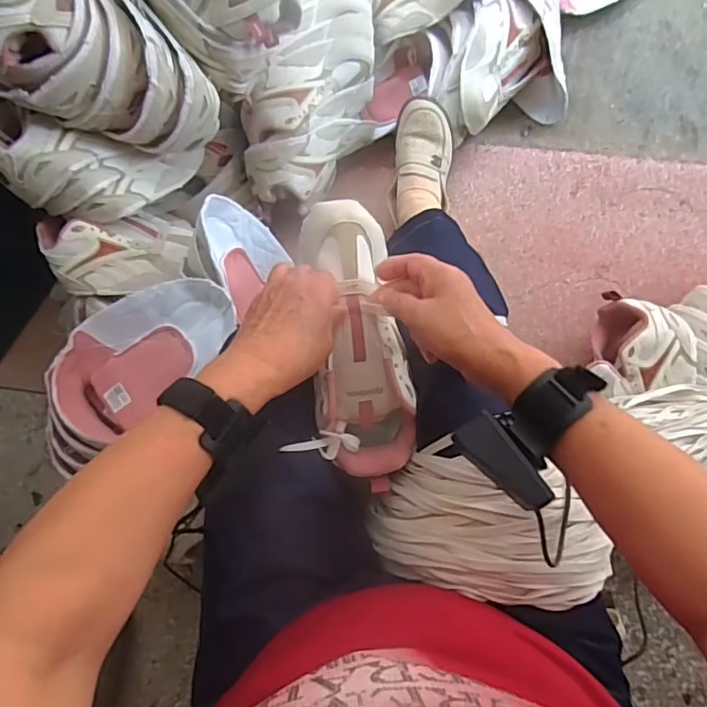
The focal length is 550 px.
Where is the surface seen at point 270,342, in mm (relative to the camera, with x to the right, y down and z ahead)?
(-56, -7, 375)

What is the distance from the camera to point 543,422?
351 millimetres

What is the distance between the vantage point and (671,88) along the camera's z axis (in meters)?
0.984

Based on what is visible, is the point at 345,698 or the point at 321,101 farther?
the point at 321,101

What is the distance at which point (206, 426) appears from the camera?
33.3cm

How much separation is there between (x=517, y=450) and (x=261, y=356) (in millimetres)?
178

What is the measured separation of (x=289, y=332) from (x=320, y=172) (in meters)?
0.533

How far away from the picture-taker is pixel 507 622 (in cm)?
41.1

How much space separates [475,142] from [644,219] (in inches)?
12.25

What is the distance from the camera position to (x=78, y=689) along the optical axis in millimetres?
274

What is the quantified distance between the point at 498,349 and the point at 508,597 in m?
0.204

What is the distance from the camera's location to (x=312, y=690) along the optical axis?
0.264m

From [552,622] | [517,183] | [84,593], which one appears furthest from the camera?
[517,183]

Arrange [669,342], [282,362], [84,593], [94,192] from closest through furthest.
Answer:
[84,593], [282,362], [94,192], [669,342]

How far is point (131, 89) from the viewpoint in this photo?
62.6cm

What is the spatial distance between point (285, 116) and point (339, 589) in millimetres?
626

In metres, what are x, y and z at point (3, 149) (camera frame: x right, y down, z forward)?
(-0.400, -0.233, 0.632)

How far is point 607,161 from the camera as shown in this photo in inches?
37.07

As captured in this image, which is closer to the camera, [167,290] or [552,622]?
[552,622]

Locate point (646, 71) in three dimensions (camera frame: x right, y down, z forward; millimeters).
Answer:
(523, -504, 988)

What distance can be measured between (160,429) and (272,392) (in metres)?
0.075

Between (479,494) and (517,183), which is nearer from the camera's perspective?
(479,494)

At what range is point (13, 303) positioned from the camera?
3.147 ft
